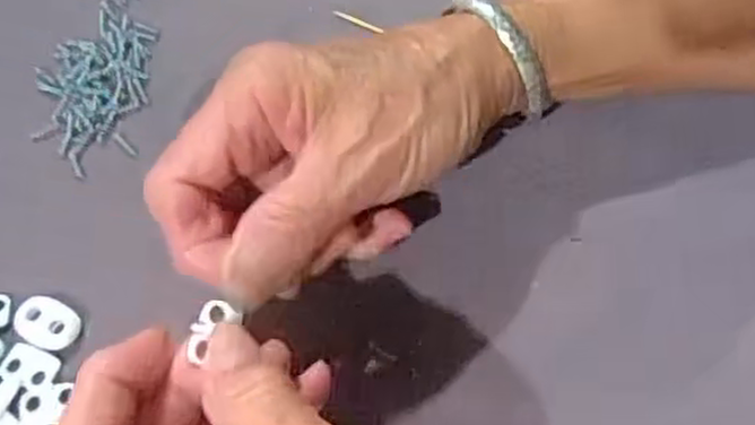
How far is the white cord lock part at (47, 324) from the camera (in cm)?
28.4
